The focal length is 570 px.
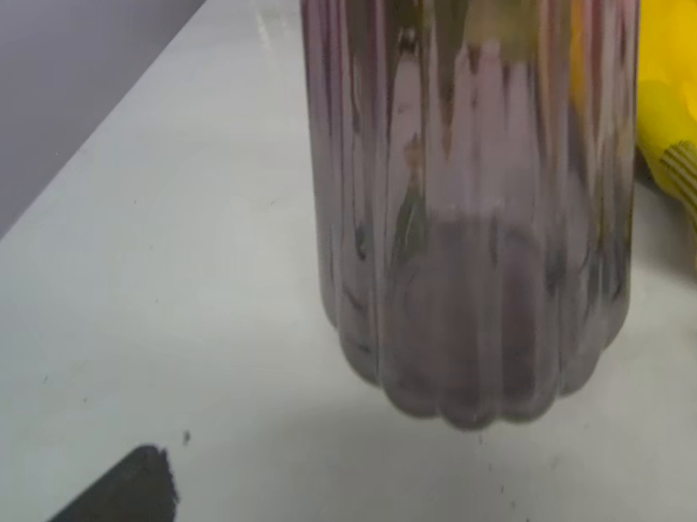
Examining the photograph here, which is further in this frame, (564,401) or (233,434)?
(233,434)

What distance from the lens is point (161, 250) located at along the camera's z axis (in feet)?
0.847

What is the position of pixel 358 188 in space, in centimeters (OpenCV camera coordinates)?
(0.3, -1.5, 12.8)

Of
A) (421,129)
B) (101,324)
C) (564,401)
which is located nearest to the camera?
(421,129)

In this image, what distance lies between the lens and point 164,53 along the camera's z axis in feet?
1.137

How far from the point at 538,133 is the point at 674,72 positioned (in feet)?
0.530

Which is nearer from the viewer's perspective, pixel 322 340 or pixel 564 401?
pixel 564 401

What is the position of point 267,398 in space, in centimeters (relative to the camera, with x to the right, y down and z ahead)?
(-2.4, 4.1, 21.1)

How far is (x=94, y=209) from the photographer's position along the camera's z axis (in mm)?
281

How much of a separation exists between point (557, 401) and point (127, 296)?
0.165 meters

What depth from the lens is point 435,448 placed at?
189mm

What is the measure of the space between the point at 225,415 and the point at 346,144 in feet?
0.388

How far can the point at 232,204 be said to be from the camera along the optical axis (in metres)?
0.266

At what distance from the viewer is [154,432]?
0.699 feet

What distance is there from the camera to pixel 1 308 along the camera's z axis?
10.12 inches

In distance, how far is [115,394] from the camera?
224 millimetres

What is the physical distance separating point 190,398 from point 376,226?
11.3cm

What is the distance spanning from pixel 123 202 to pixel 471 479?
0.617ft

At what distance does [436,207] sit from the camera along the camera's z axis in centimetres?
12.8

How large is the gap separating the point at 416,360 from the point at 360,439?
0.047 metres

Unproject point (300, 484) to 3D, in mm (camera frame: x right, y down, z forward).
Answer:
(-12, 61, 193)

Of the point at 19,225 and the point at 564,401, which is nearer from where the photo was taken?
the point at 564,401

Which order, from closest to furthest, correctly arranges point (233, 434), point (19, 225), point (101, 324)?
point (233, 434)
point (101, 324)
point (19, 225)
